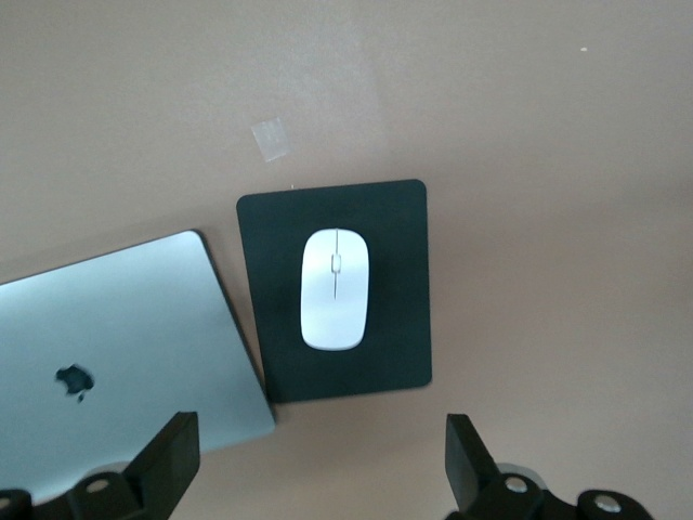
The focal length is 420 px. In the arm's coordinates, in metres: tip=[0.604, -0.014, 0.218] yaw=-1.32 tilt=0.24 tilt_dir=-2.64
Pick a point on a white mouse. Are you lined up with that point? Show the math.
White mouse: pixel (336, 254)
Spot straight below the gripper: (322, 260)
Error right in the picture: about 0.012 m
Error up in the picture: about 0.005 m
Picture right, in the arm's axes = (cos(yaw), sin(yaw)) = (cos(-1.32), sin(-1.32)) = (0.248, -0.969)
Picture up, in the arm's axes = (-sin(yaw), cos(yaw)) = (0.969, 0.248)
Move = error right * picture right + error up * picture up = 0.012 * (0.248, -0.969) + 0.005 * (0.969, 0.248) = (0.008, -0.010) m
Goal = tip + move = (0.604, -0.014) + (0.008, -0.010) = (0.612, -0.024) m
Length of the move = sqrt(0.008^2 + (-0.010)^2) = 0.013 m
Lined up (within 0.02 m)? 0.013 < 0.02, so yes
